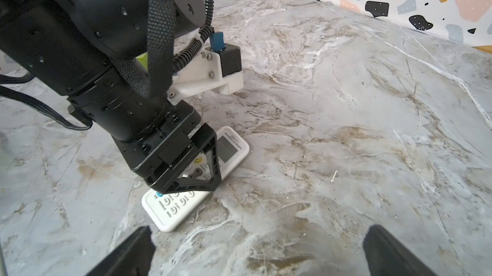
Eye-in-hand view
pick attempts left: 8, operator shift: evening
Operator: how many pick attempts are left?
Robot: 8 attempts
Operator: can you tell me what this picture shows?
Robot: a black robot arm reaches its gripper down over a white handheld device with buttons and a small grey screen, lying on a marble-patterned surface.
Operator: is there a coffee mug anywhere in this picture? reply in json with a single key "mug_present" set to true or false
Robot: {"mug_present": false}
Operator: how far forward must the claw go to be level with the remote control at (165, 210)
Use mm.
Robot: 119
Operator: Is the remote control at (165, 210) left or right of the gripper, and by how much (mm)? Count right as positive.
Robot: -103
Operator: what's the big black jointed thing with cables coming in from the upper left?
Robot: a robot arm with a gripper
